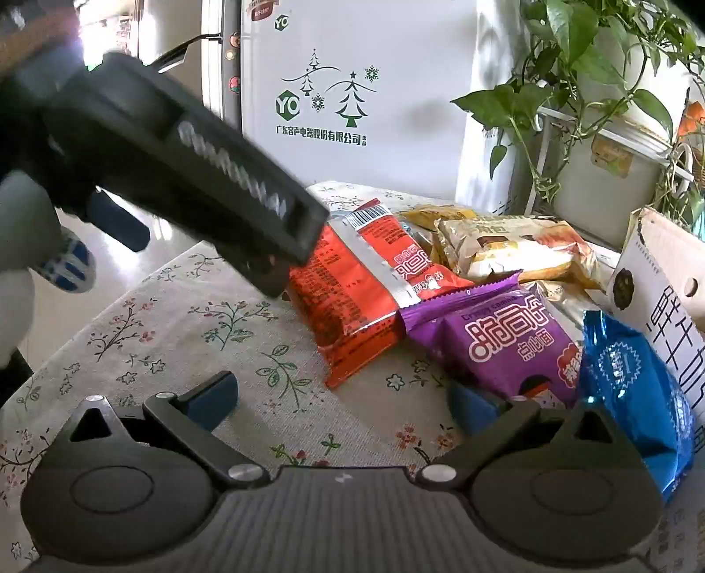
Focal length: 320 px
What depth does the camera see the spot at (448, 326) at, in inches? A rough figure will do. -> 6in
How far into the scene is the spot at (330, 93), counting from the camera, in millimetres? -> 440mm
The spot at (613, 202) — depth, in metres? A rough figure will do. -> 0.43m
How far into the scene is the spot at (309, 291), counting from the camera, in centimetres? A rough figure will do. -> 16cm
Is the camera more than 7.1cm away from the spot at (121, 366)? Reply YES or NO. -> YES
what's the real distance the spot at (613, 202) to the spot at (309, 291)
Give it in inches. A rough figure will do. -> 24in
